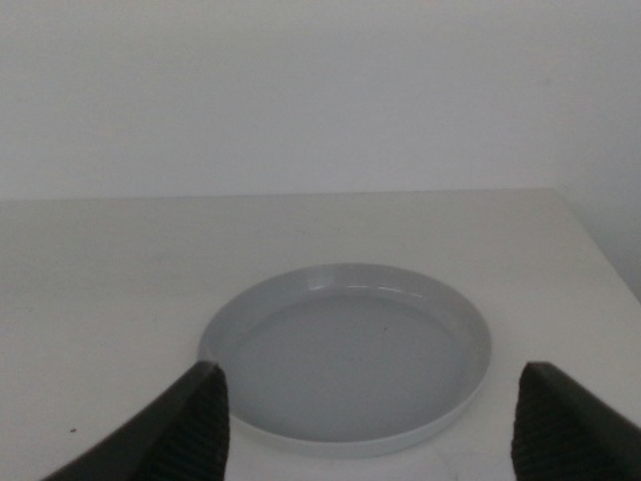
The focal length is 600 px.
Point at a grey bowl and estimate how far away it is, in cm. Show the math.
Location: (349, 350)
Endpoints: (199, 345), (485, 372)
Size in pixels = √((485 − 199)² + (372 − 345)²) = 287 px
Actual size ≈ 18.0 cm
Depth = focal length × actual size ÷ size in pixels = 600 × 18.0 ÷ 287 = 37.6 cm
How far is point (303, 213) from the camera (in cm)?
61.7
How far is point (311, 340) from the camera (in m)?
0.415
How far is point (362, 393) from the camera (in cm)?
36.4
